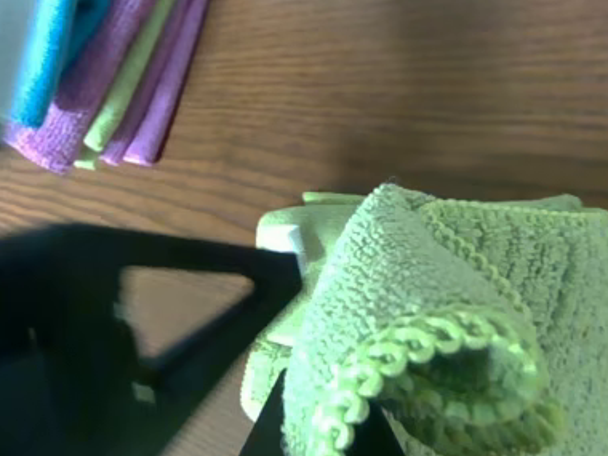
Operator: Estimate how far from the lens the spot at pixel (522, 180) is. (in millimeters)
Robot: roughly 206 mm
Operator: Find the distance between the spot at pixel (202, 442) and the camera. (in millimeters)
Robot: roughly 289 mm
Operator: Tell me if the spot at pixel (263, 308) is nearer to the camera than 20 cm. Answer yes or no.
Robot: yes
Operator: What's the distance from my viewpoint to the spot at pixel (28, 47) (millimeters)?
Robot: roughly 117 mm
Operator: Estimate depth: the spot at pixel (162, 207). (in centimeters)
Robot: roughly 33.8 cm
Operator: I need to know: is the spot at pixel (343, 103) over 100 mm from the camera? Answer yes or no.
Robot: yes
